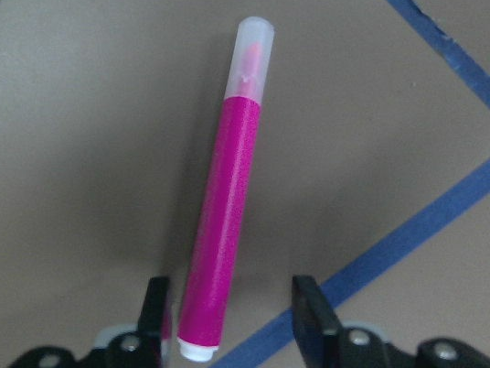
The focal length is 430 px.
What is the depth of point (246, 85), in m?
0.170
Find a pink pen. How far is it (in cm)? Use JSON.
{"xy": [222, 208], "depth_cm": 16.0}
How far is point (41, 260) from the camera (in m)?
0.173
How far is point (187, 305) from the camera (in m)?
0.154
